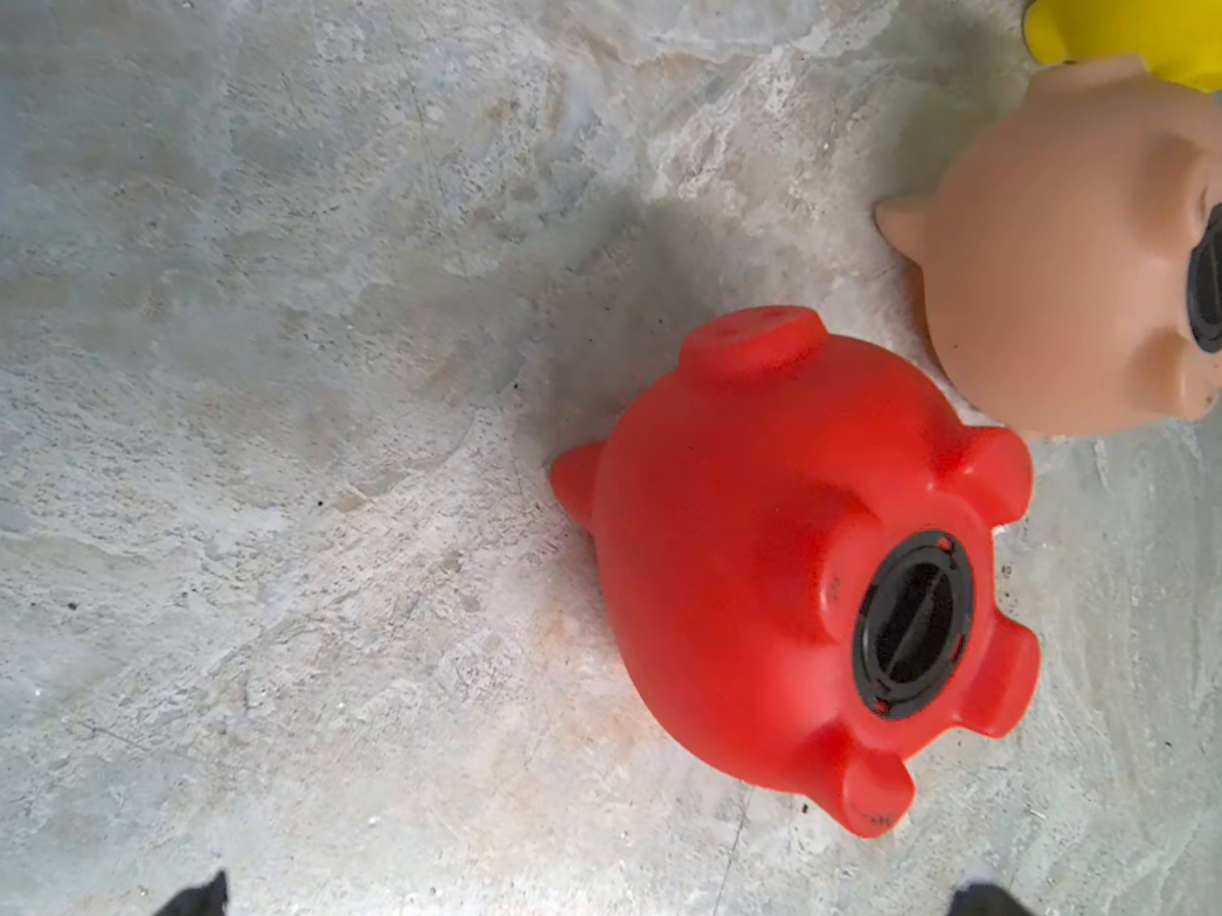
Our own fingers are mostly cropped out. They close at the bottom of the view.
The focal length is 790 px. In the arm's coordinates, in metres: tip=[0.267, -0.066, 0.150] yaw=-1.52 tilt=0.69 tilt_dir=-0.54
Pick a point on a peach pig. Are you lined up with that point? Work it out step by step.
Peach pig: pixel (1092, 277)
Where the gripper would land if lowered vertically: (378, 700)
Error right in the picture ≈ 0.197 m
Error up in the picture ≈ 0.117 m
Picture right, in the arm's axes = (cos(yaw), sin(yaw)) = (cos(-1.52), sin(-1.52)) = (0.051, -0.999)
Picture up, in the arm's axes = (-sin(yaw), cos(yaw)) = (0.999, 0.051)
Move = error right × picture right + error up × picture up = 0.197 × (0.051, -0.999) + 0.117 × (0.999, 0.051) = (0.127, -0.191) m
New position = tip + move = (0.267, -0.066) + (0.127, -0.191) = (0.394, -0.257) m
Length of the move = √(0.127² + (-0.191)²) = 0.229 m
Lined up (within 0.02 m)? 0.229 ≥ 0.02, so no
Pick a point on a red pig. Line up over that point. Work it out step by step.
Red pig: pixel (803, 567)
Where the gripper would land if lowered vertically: (378, 700)
Error right in the picture ≈ 0.067 m
Error up in the picture ≈ 0.038 m
Picture right, in the arm's axes = (cos(yaw), sin(yaw)) = (cos(-1.52), sin(-1.52)) = (0.051, -0.999)
Picture up, in the arm's axes = (-sin(yaw), cos(yaw)) = (0.999, 0.051)
Move = error right × picture right + error up × picture up = 0.067 × (0.051, -0.999) + 0.038 × (0.999, 0.051) = (0.041, -0.065) m
New position = tip + move = (0.267, -0.066) + (0.041, -0.065) = (0.308, -0.131) m
Length of the move = √(0.041² + (-0.065)²) = 0.077 m
Lined up to begin with (within 0.02 m)? 0.077 ≥ 0.02, so no
